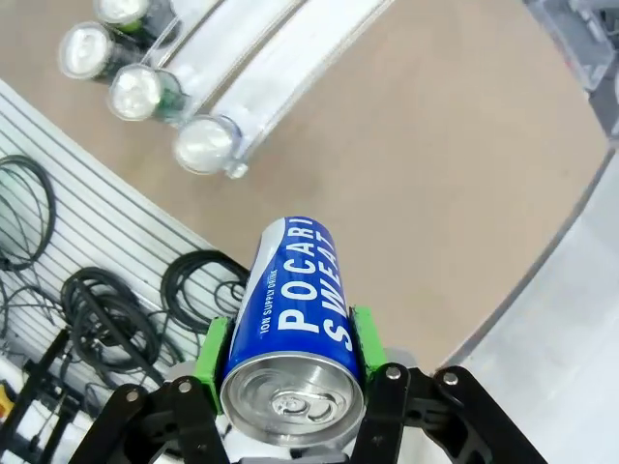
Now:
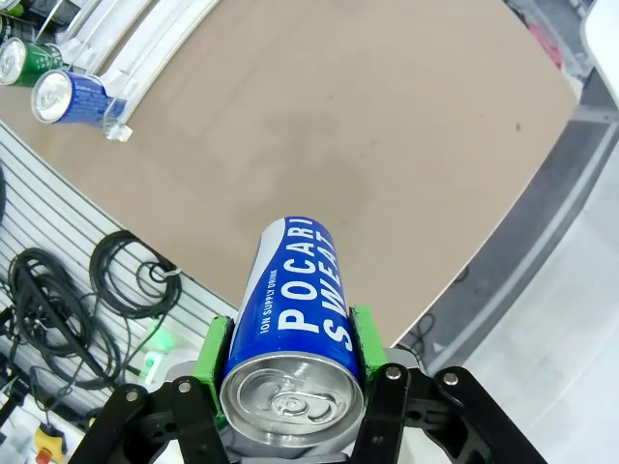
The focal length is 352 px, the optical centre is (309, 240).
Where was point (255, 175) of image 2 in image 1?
[367, 216]
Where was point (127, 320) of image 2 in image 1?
[198, 335]
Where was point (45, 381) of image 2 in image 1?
[97, 395]
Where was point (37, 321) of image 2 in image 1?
[95, 340]
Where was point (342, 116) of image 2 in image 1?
[442, 166]
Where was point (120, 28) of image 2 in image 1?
[234, 57]
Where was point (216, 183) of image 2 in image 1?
[331, 222]
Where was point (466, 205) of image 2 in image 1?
[522, 239]
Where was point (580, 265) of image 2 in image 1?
[579, 266]
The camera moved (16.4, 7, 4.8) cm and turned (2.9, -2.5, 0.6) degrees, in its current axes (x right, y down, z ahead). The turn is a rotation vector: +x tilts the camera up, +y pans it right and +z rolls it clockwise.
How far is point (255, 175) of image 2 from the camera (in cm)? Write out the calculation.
Same point in image 1: (367, 216)
Lens distortion: small
Corrected for the turn = (367, 216) rotated by (-2.9, 2.5, -0.6) degrees = (383, 233)
Disparity in x = 383 − 255 = 128 px
Pixels from centre = 383 − 309 = 74 px
Depth = (focal length × move right − pixels from centre × move ahead) ÷ disparity = (352 × 16.4 − 74 × 4.8) ÷ 128 = (5772.8 − 355.2) ÷ 128 = 5417.6 ÷ 128 = 42.3 cm
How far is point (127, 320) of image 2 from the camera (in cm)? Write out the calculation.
Same point in image 1: (198, 335)
Lens distortion: too large to triangulate
Depth by eye ≈ 61.3 cm
